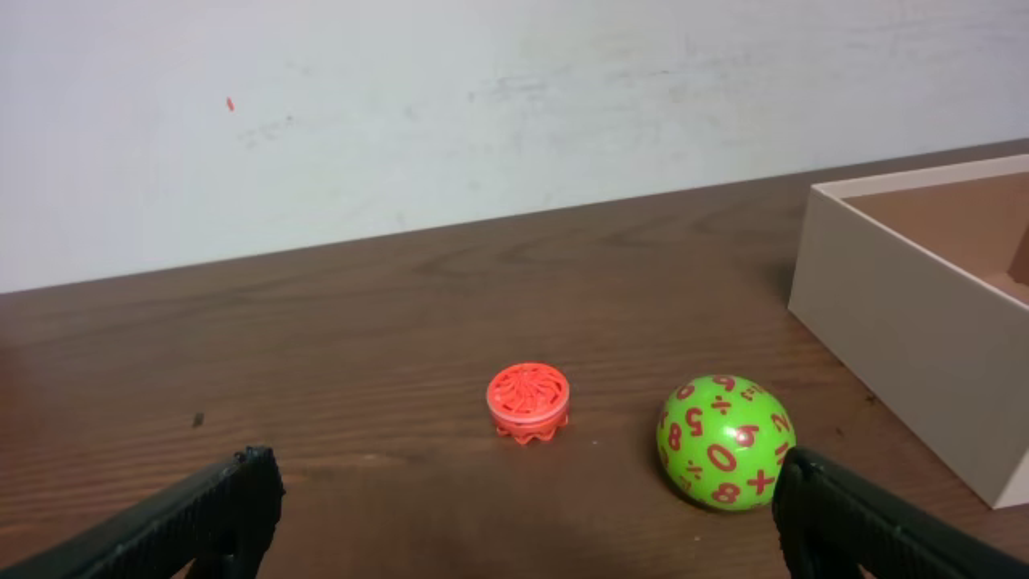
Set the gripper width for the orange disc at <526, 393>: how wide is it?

Edge to edge, the orange disc at <526, 393> spans 4.8 cm.

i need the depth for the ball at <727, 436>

By my estimate, the ball at <727, 436> is 23.5 cm from the camera.

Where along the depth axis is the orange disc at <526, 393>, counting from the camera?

Measured from the camera, the orange disc at <526, 393> is 32.2 cm away.

